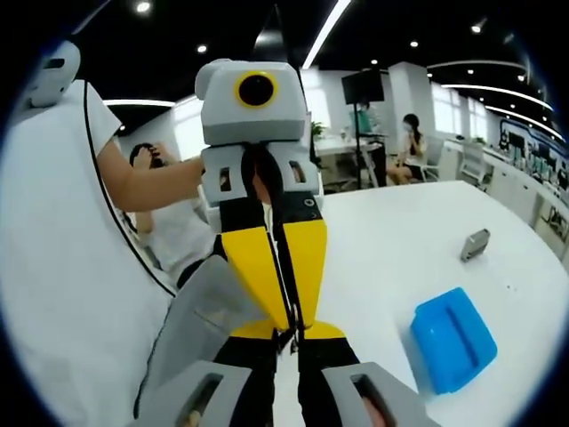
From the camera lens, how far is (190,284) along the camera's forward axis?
0.861 ft

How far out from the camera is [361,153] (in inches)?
81.83

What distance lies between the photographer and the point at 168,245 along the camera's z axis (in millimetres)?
761

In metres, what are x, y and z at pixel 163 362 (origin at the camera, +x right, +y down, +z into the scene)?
(-0.157, 0.170, 0.154)

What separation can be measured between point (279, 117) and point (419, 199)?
748 millimetres

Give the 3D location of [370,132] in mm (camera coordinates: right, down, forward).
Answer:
(808, -920, 1524)

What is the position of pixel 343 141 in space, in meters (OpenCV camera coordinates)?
(0.792, -1.198, 2.338)

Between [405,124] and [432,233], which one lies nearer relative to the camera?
[432,233]

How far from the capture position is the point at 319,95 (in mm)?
3614

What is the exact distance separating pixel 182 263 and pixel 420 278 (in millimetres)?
923

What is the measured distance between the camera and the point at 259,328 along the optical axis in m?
0.09

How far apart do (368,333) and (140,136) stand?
6.37 metres

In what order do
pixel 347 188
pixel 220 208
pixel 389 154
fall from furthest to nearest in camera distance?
pixel 389 154, pixel 347 188, pixel 220 208

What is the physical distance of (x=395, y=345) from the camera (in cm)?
23.0

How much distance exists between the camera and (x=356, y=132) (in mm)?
1624

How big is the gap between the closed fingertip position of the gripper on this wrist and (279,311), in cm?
5.9

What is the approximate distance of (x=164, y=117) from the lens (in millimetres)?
3673

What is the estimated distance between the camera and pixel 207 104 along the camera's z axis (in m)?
0.10

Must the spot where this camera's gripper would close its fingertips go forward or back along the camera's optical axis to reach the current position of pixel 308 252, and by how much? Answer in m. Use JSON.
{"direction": "back", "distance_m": 0.041}

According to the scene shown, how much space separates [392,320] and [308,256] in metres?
0.30

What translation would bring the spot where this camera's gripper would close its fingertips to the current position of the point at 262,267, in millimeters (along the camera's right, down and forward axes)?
(-14, -45, -46)

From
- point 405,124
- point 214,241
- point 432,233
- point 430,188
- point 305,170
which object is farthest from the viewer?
point 405,124

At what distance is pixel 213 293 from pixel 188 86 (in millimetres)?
5319

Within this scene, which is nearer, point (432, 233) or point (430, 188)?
point (432, 233)

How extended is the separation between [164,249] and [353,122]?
6.396 ft

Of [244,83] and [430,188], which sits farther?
[430,188]

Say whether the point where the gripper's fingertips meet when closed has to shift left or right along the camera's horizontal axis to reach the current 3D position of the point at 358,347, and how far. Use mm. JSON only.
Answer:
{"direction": "right", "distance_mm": 114}
